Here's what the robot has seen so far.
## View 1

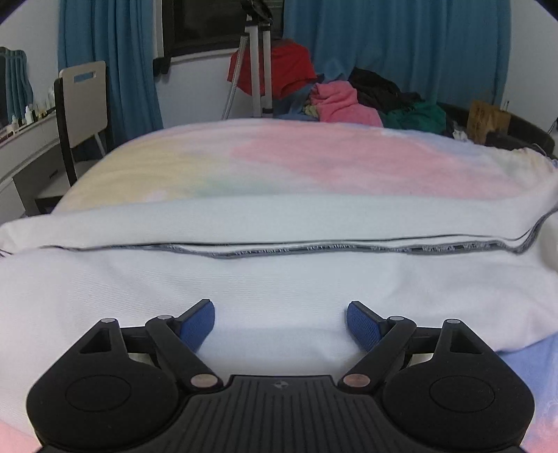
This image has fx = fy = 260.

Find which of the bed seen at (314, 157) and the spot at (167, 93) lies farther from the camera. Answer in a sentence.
It would be the spot at (167, 93).
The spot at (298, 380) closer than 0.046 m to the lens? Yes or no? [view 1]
no
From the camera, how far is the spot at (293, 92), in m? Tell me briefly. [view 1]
Around 1.107 m.
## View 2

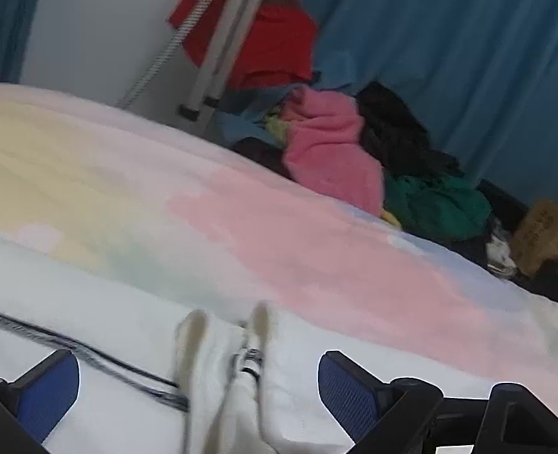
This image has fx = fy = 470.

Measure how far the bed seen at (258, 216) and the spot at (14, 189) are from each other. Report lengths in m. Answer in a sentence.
It comes to 0.256 m.
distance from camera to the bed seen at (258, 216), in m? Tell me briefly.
About 0.508 m from the camera.
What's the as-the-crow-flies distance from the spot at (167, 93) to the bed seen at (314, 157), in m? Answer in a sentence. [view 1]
It's about 1.551 m.
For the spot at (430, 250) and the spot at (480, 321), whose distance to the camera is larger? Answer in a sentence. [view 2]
That would be the spot at (430, 250).
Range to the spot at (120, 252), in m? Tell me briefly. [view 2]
Around 0.356 m.
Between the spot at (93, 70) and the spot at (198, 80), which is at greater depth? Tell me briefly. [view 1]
the spot at (198, 80)
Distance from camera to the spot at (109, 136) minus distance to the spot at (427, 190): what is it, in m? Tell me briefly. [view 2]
Looks like -0.874 m.
